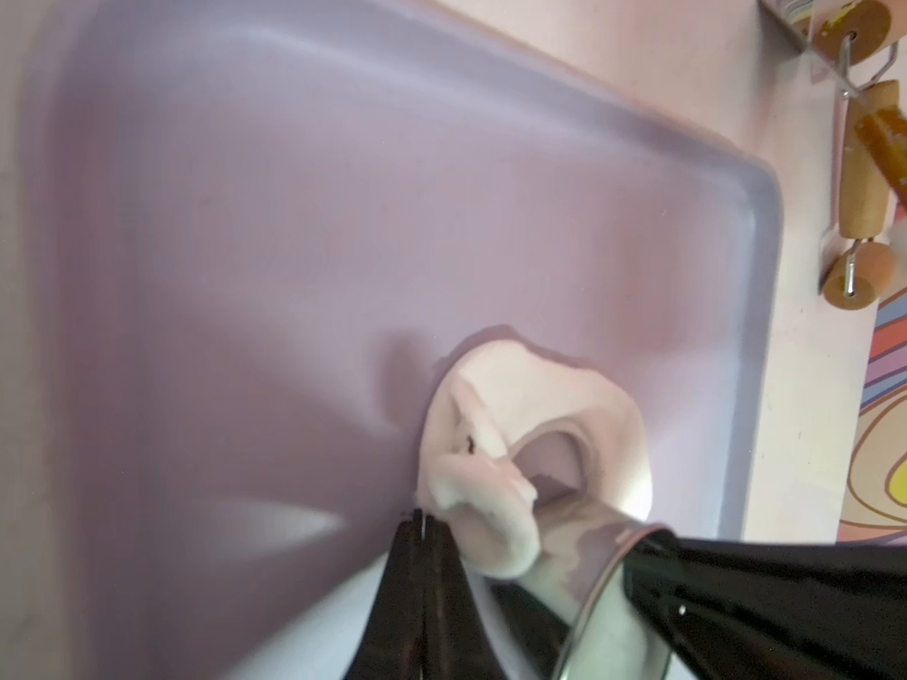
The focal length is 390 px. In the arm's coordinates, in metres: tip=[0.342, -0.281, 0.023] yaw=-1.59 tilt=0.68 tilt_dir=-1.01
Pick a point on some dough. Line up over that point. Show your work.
Dough: at (469, 462)
Spot straight below the gripper: (400, 525)
Error right in the picture ≈ 0.015 m
Error up in the picture ≈ 0.016 m
Picture right, in the arm's axes = (cos(yaw), sin(yaw)) = (cos(-1.59), sin(-1.59)) = (-0.019, -1.000)
Picture up, in the arm's axes = (-sin(yaw), cos(yaw)) = (1.000, -0.019)
Move = error right * picture right + error up * picture up = 0.015 * (-0.019, -1.000) + 0.016 * (1.000, -0.019) = (0.016, -0.015) m
Target = tip + move = (0.342, -0.281) + (0.016, -0.015) = (0.358, -0.296) m
Length of the move = sqrt(0.016^2 + (-0.015)^2) = 0.022 m
Lined up already (within 0.02 m)? 0.022 >= 0.02, so no
